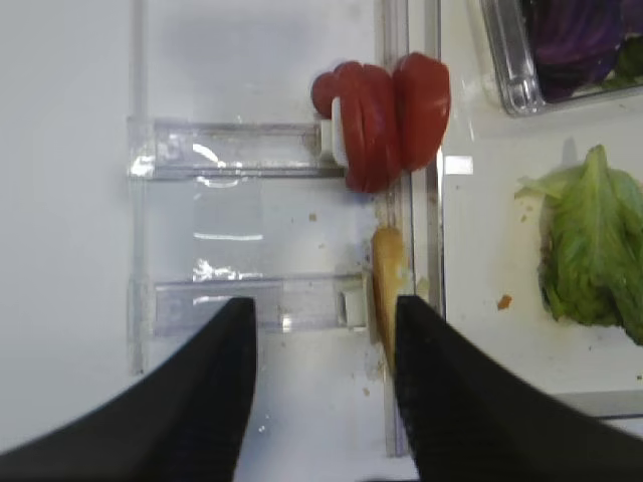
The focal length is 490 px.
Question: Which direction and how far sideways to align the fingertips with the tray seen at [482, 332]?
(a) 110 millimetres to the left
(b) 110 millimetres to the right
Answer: b

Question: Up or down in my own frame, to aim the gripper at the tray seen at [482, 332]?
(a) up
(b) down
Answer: b

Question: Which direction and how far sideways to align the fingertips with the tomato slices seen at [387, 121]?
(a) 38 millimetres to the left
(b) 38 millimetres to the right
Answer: b

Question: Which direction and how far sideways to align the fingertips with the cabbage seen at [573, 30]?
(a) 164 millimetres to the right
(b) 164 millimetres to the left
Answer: a

